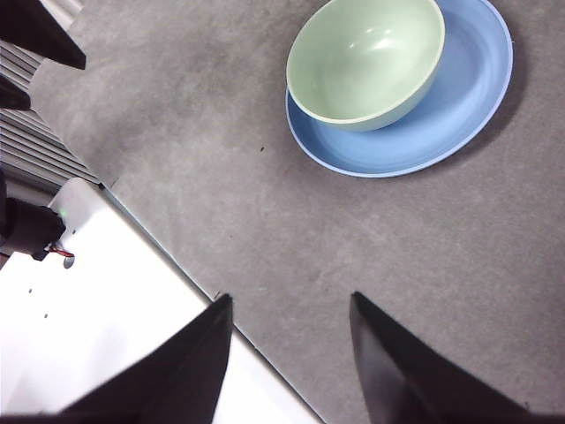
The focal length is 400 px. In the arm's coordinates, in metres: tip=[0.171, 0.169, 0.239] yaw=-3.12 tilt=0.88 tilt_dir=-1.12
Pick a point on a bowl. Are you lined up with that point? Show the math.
Bowl: pixel (364, 57)
Where the gripper would land if it went straight down: (418, 352)
Error right in the image ≈ -0.017 m
Error up in the image ≈ 0.278 m
Image right, in the arm's axes = (cos(yaw), sin(yaw)) = (cos(-3.12), sin(-3.12)) = (-1.000, -0.022)
Image up, in the arm's axes = (-sin(yaw), cos(yaw)) = (0.022, -1.000)
Move = error right × image right + error up × image up = -0.017 × (-1.000, -0.022) + 0.278 × (0.022, -1.000) = (0.023, -0.278) m
Target = tip + move = (0.171, 0.169) + (0.023, -0.278) = (0.194, -0.109) m
Distance to move = √(0.023² + (-0.278)²) = 0.279 m
Lined up (within 0.02 m)? 0.279 ≥ 0.02, so no
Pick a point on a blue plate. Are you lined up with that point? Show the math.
Blue plate: pixel (468, 90)
Where the gripper would land if it went straight down: (418, 352)
Error right in the image ≈ 0.068 m
Error up in the image ≈ 0.212 m
Image right, in the arm's axes = (cos(yaw), sin(yaw)) = (cos(-3.12), sin(-3.12)) = (-1.000, -0.022)
Image up, in the arm's axes = (-sin(yaw), cos(yaw)) = (0.022, -1.000)
Move = error right × image right + error up × image up = 0.068 × (-1.000, -0.022) + 0.212 × (0.022, -1.000) = (-0.063, -0.213) m
Target = tip + move = (0.171, 0.169) + (-0.063, -0.213) = (0.108, -0.044) m
Distance to move = √((-0.063)² + (-0.213)²) = 0.222 m
Lined up (within 0.02 m)? 0.222 ≥ 0.02, so no
